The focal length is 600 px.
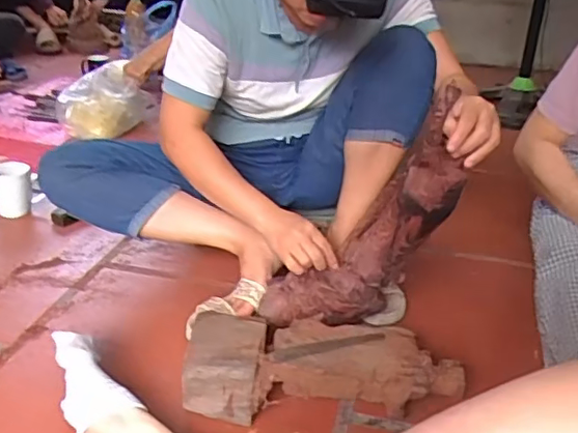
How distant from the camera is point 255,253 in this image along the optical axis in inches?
40.01

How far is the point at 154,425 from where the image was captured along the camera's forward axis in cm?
73.0

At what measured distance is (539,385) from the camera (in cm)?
32.5

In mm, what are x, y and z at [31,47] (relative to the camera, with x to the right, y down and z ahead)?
(-1054, -695, 2490)

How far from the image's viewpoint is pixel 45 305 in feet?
3.359

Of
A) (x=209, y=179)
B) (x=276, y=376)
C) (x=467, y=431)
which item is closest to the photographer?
(x=467, y=431)

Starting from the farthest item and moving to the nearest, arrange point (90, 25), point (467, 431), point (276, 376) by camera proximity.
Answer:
point (90, 25), point (276, 376), point (467, 431)

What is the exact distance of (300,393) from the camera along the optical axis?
0.805 m

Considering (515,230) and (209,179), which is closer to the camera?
(209,179)

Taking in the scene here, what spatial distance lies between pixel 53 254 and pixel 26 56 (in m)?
1.542

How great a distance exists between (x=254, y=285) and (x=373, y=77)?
1.267 feet

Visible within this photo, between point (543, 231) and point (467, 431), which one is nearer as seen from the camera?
point (467, 431)

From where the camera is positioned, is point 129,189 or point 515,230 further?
point 515,230

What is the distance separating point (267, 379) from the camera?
2.594 feet

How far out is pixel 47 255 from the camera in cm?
118.0

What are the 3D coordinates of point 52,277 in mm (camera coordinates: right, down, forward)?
(-430, 110, 1105)

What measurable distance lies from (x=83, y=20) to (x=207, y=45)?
195.9 cm

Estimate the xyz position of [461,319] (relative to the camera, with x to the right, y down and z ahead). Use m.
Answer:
(0.308, 0.184, 1.076)

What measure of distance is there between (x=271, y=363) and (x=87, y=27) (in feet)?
7.509

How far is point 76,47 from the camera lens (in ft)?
8.904

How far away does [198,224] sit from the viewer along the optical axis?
1047 mm

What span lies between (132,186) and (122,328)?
0.769ft

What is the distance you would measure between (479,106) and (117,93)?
119.0 cm
